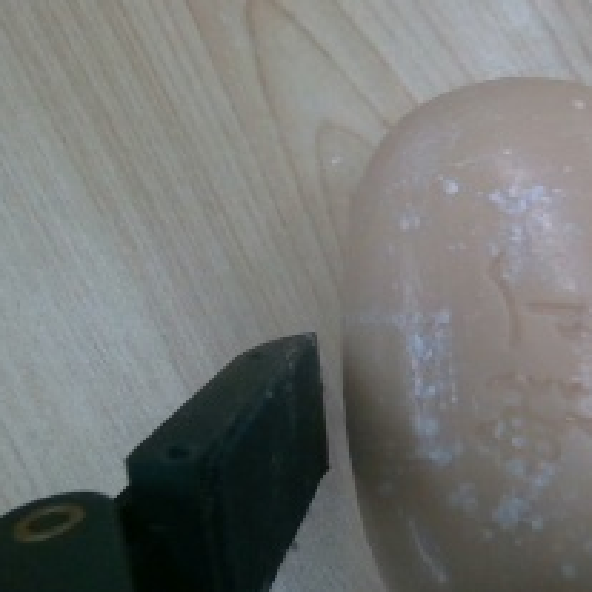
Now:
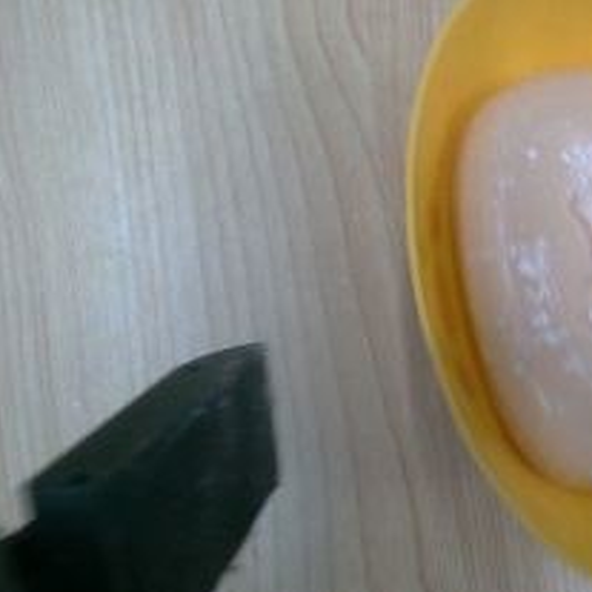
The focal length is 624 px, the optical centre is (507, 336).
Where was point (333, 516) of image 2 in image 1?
out of view
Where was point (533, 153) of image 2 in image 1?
moved
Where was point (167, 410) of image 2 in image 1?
on the gripper
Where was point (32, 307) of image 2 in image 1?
out of view
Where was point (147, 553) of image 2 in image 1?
on the gripper
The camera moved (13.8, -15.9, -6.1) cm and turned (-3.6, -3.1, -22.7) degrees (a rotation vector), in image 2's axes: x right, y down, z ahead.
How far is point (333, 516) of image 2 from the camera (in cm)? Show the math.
Same point in image 1: out of view, so can't triangulate
Depth by eye ≈ 17.5 cm
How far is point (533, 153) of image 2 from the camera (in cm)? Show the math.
Same point in image 1: it moved, so can't triangulate
Depth by eye ≈ 13.0 cm
